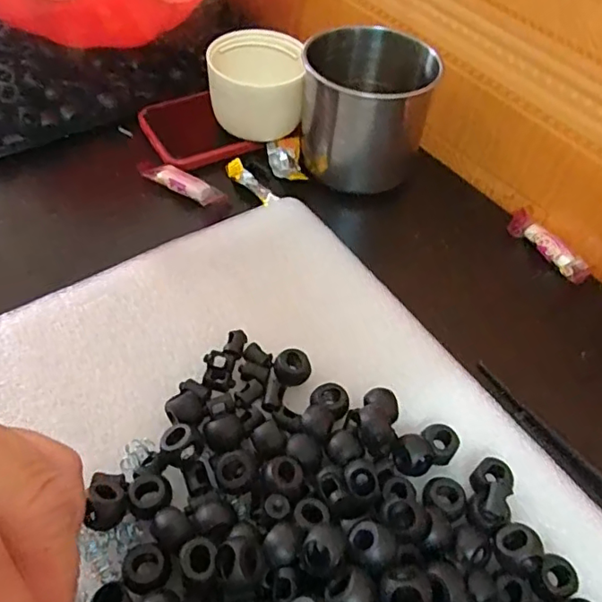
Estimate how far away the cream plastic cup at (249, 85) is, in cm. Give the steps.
Opposite edges: (255, 29), (255, 142)
Actual size ≈ 7.9 cm
Apparent size = 142 - 29 = 113 px
Focal length ≈ 550 px
Depth = focal length × actual size / apparent size = 550 × 7.9 / 113 = 38.5 cm
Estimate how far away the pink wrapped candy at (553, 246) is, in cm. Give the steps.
Opposite edges: (511, 217), (585, 279)
Actual size ≈ 6.1 cm
Apparent size = √((585 - 511)² + (279 - 217)²) = 97 px
Depth = focal length × actual size / apparent size = 550 × 6.1 / 97 = 34.6 cm
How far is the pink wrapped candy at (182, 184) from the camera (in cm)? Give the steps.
Opposite edges: (141, 163), (221, 202)
Actual size ≈ 5.7 cm
Apparent size = √((221 - 141)² + (202 - 163)²) = 89 px
Depth = focal length × actual size / apparent size = 550 × 5.7 / 89 = 35.2 cm
